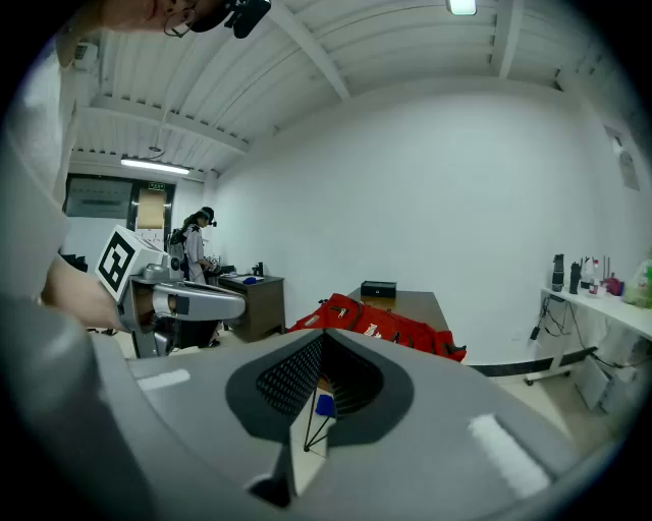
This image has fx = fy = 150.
Question: is the backpack near column 382, row 327 further away than 0.2 metres from cam
[1] No [2] Yes
Answer: [2]

Question: Does point column 323, row 177 or point column 273, row 195 sit farther from the camera?
[1] point column 273, row 195 [2] point column 323, row 177
Answer: [1]

Question: Say whether point column 409, row 221 sits closer to the lens than point column 193, row 203 does.
[1] Yes [2] No
Answer: [1]

Question: If you measured straight from point column 270, row 212 to the backpack near column 382, row 327 with a ruler, what would you get?
[1] 1.8 metres [2] 1.2 metres
Answer: [1]

Question: Figure out the depth difference between point column 270, row 212 and the closer point column 464, row 243
[1] 1.0 metres [2] 0.4 metres [3] 0.7 metres [4] 1.4 metres
Answer: [1]

